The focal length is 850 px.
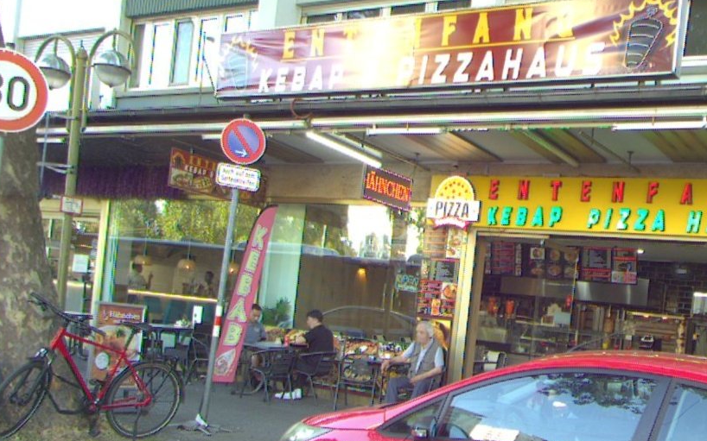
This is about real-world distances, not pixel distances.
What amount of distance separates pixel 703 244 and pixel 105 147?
9.27 m

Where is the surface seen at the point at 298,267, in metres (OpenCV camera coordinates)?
(-0.82, 0.70, 13.47)

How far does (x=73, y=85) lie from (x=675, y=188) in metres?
7.20

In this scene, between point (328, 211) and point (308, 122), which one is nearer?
point (308, 122)

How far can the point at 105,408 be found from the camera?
767 cm

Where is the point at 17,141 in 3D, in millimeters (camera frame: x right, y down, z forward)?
(-2486, -536, 6994)

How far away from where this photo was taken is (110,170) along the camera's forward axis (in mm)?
15787

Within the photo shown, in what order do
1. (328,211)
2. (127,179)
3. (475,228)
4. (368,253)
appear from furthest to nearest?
(127,179), (328,211), (368,253), (475,228)

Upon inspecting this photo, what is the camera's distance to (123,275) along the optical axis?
15763mm

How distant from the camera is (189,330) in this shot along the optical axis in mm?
13386

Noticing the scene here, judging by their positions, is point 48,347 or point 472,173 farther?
point 472,173

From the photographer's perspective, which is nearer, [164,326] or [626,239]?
[626,239]

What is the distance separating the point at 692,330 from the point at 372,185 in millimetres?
7552

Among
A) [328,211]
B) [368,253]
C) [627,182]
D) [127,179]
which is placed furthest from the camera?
[127,179]

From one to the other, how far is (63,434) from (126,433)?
20.6 inches

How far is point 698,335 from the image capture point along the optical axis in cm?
1647

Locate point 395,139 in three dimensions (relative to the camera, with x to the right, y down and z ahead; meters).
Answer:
(0.54, -0.95, 10.77)

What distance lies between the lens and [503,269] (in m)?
14.5

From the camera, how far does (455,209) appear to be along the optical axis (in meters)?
11.3

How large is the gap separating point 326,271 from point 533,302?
510cm

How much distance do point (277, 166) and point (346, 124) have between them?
368 cm

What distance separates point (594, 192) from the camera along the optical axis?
33.2 feet

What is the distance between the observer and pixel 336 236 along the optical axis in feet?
45.9
